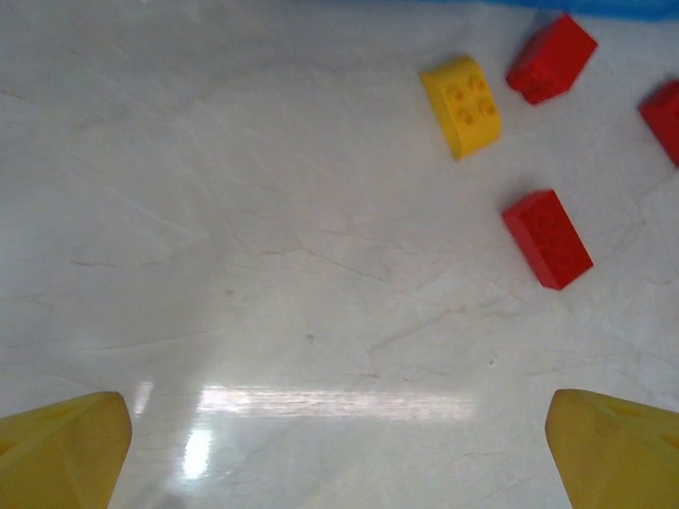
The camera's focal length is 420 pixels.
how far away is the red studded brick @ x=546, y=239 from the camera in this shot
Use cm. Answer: 28.0 cm
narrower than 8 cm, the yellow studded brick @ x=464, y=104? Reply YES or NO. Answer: YES
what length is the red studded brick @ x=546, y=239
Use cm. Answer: 6.7 cm
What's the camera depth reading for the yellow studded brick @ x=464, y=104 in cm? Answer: 26.4 cm
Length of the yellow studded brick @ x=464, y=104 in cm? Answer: 6.0 cm
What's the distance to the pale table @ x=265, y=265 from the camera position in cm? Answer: 27.0 cm
